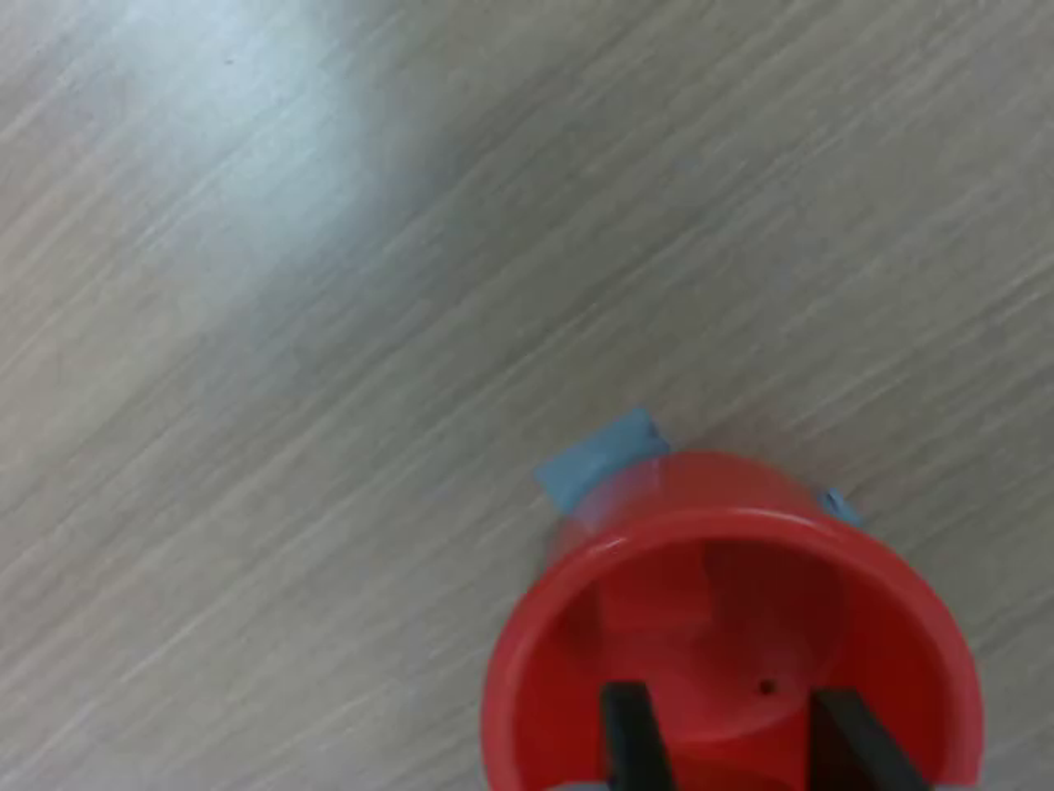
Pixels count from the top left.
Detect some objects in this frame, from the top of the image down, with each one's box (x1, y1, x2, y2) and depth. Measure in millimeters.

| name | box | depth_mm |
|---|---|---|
| blue tape | [535, 409, 670, 514] | 264 |
| red plastic cup | [481, 452, 983, 791] | 264 |

